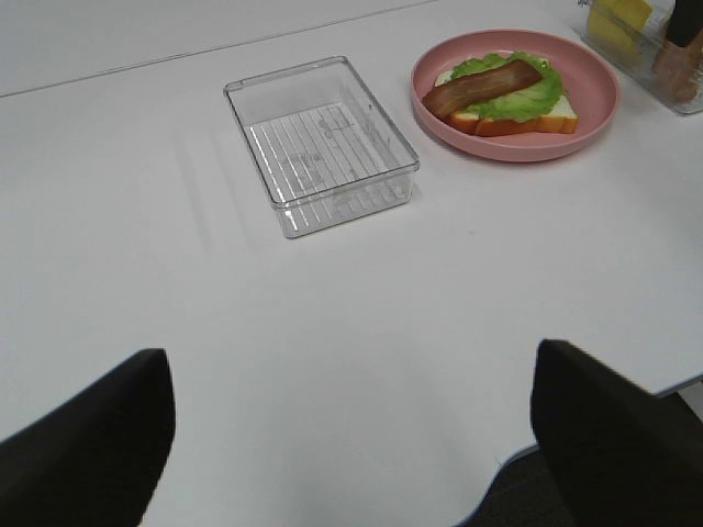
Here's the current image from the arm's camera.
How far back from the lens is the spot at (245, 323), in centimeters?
42.0
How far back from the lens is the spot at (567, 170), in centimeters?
52.0
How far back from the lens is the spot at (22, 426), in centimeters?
37.3
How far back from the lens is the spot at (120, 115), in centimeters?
60.1
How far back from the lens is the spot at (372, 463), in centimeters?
34.8
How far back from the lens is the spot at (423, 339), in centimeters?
40.5
